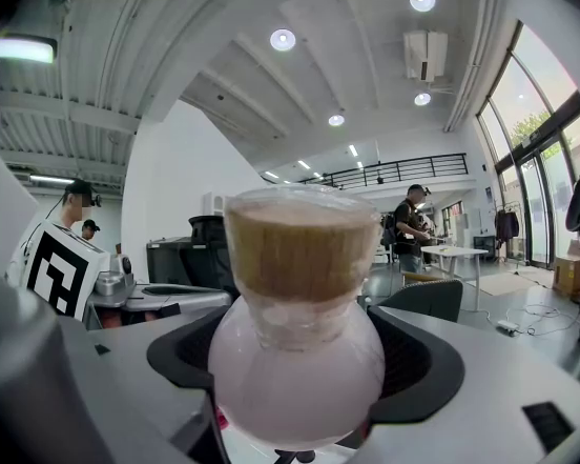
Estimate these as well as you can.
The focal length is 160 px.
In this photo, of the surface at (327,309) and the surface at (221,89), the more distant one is the surface at (221,89).
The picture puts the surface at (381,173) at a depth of 4.5 metres.
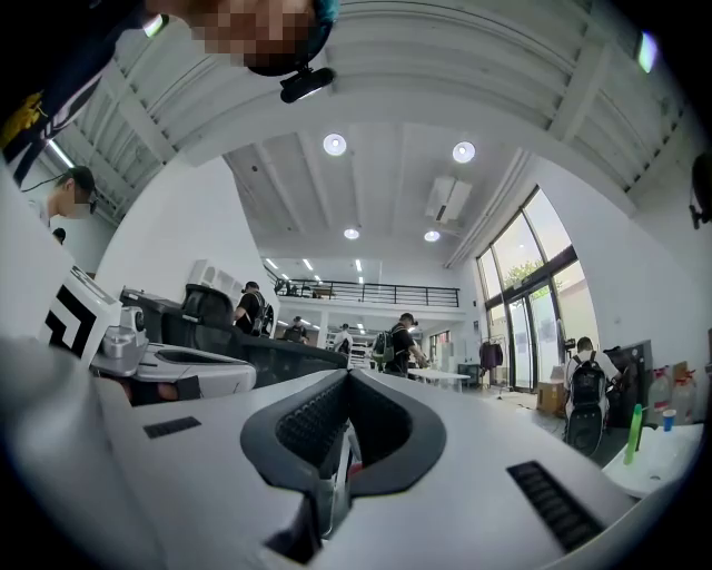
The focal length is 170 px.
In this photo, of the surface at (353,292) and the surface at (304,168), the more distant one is the surface at (353,292).
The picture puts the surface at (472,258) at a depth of 5.1 metres.
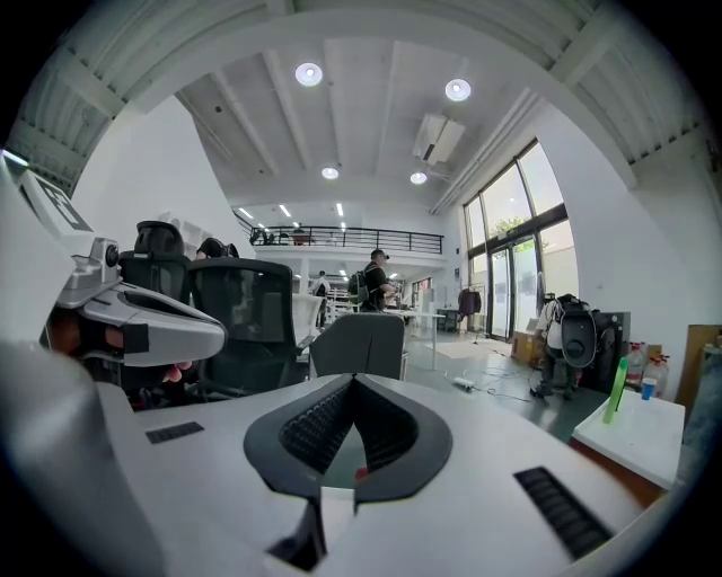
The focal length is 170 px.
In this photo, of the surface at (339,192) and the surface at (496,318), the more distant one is the surface at (339,192).
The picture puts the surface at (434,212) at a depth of 5.6 metres.
